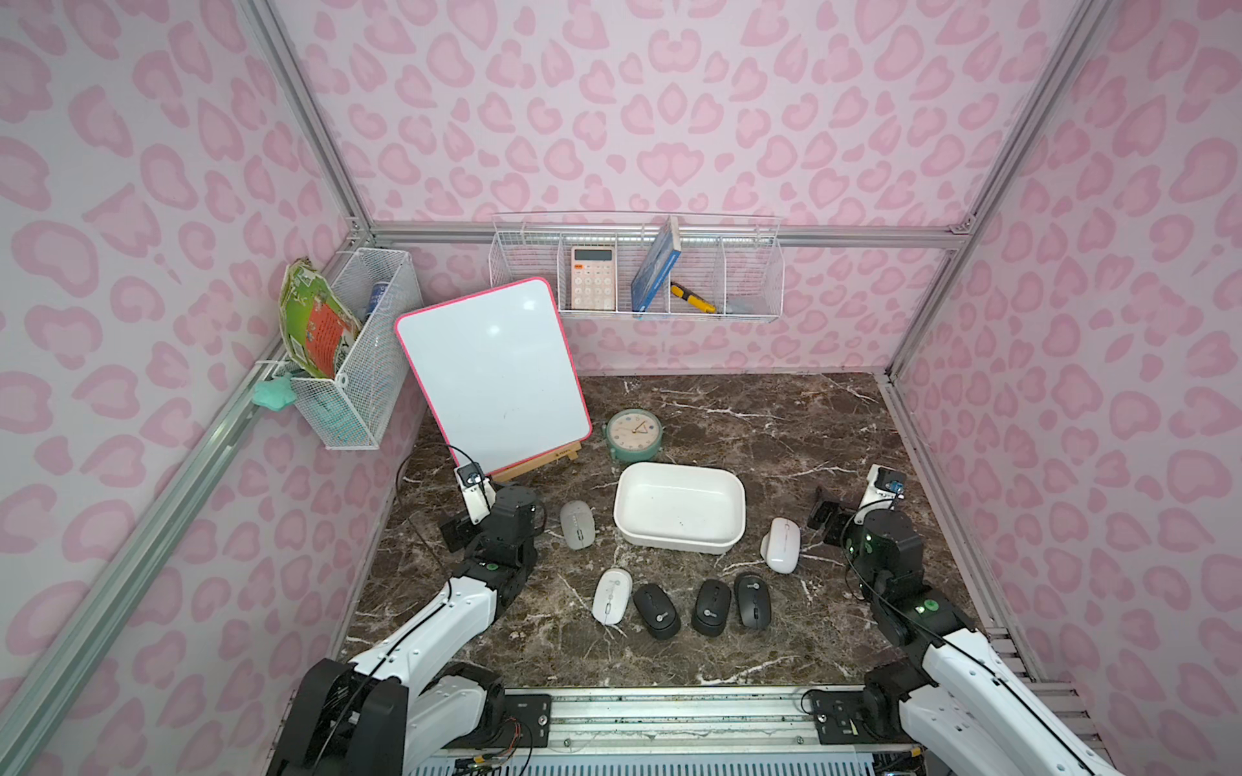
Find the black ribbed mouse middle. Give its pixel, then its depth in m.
(753, 593), 0.855 m
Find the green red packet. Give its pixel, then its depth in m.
(318, 328), 0.763 m
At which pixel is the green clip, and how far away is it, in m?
(272, 396), 0.626 m
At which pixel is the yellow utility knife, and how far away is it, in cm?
(681, 291), 99.9 cm
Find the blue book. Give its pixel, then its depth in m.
(660, 264), 0.892 m
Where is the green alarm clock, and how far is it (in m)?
(633, 434), 1.074 m
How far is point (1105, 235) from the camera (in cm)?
71.9
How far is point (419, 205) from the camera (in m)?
0.941
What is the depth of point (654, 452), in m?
1.065
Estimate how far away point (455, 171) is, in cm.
89.4
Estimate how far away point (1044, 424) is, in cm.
83.9
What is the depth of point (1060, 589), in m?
0.809
